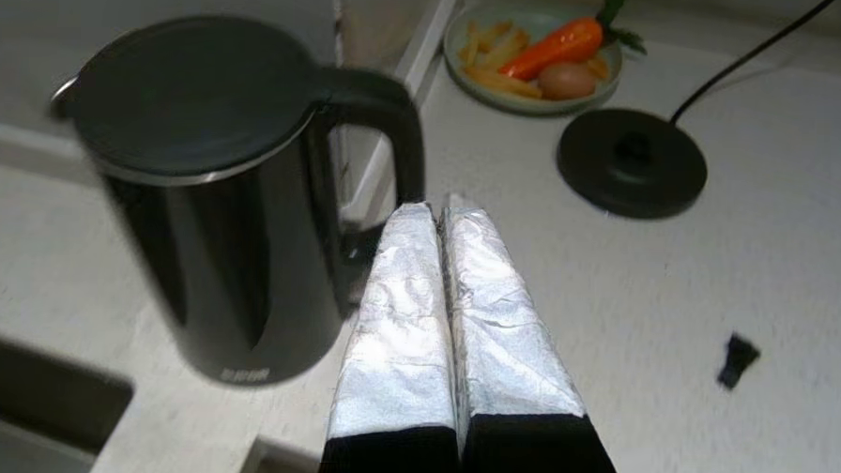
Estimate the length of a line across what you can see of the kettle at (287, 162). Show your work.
Physical span ≈ 17.0 cm
Edge pixels: (134, 246), (409, 96)
Span in the image = √((409 - 134)² + (246 - 96)²) = 313 px
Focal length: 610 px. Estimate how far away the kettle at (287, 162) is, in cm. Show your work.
Distance from the camera = focal length × physical span / span in the image = 610 × 17.0 / 313 = 33.1 cm
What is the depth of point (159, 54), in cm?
32.1
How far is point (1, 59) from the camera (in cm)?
47.3
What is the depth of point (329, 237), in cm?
38.0
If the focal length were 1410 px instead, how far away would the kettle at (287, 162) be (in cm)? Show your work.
Distance from the camera = focal length × physical span / span in the image = 1410 × 17.0 / 313 = 76.6 cm
